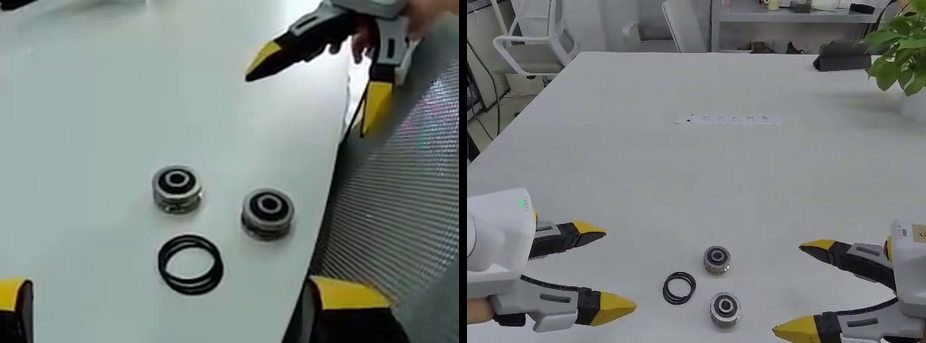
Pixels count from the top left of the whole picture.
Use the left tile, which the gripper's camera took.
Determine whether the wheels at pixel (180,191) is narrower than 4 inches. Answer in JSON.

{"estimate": true}

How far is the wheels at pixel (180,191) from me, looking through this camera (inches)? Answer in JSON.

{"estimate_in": 10.8}

